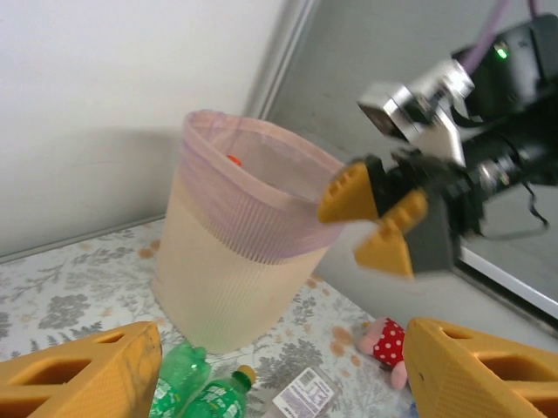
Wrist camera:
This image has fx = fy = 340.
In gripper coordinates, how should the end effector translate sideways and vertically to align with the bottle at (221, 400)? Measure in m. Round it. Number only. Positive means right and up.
(-0.07, -0.30)
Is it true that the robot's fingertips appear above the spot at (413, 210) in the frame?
no
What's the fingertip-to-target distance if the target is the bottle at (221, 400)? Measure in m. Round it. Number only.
0.37
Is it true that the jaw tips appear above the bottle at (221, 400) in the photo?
yes
